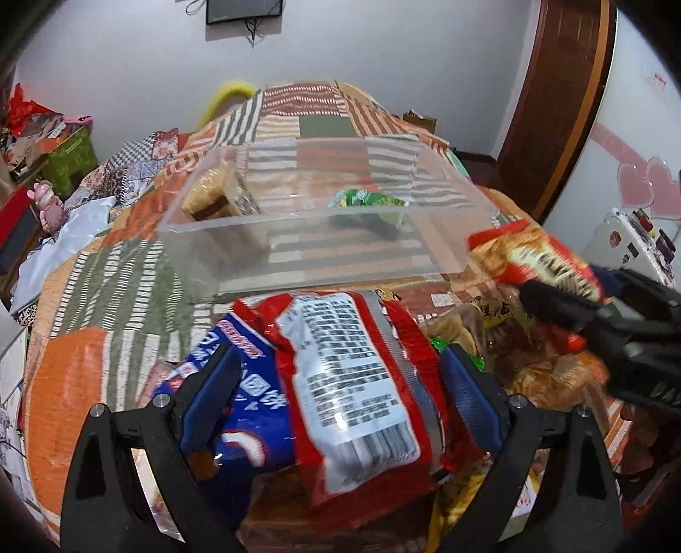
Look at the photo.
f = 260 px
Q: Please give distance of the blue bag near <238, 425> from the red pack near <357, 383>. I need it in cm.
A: 5.1 cm
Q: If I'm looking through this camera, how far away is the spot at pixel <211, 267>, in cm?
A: 17.4 cm
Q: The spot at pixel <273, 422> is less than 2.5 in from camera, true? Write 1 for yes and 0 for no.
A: 0
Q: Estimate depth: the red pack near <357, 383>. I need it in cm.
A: 8.9 cm
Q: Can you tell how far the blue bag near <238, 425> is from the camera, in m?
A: 0.086 m
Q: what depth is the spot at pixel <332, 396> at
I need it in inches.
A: 3.3 in
